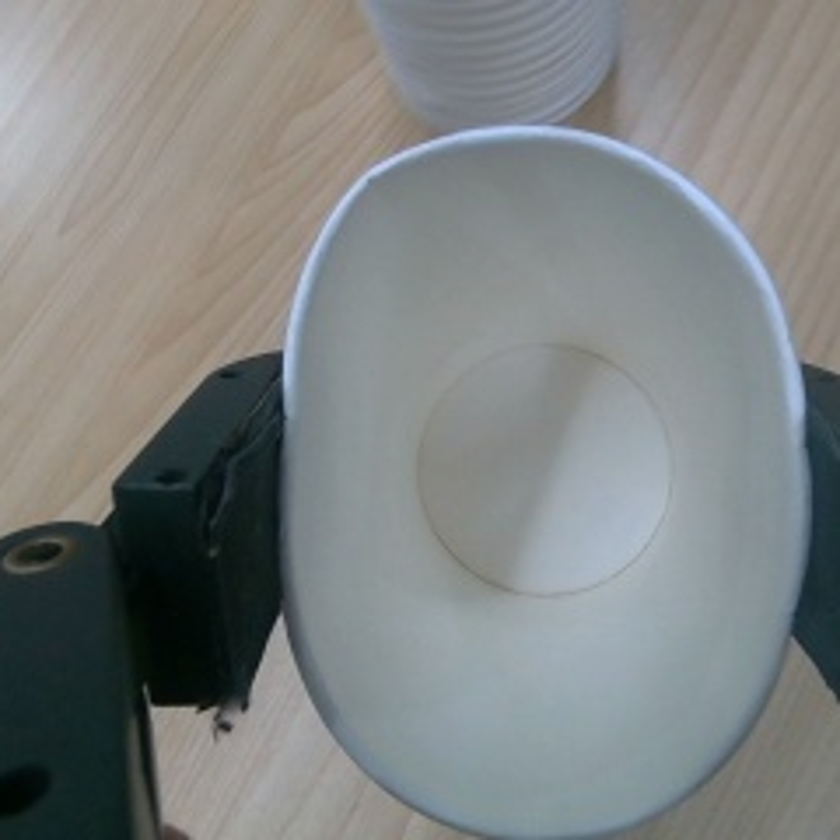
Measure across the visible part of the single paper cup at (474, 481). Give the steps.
Actual span ≈ 6.2 cm
Edges: (285, 481), (806, 481)
Span in pixels = 806 - 285 = 521 px
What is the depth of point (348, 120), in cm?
24.1
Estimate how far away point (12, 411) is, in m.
0.234
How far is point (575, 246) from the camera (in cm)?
11.0
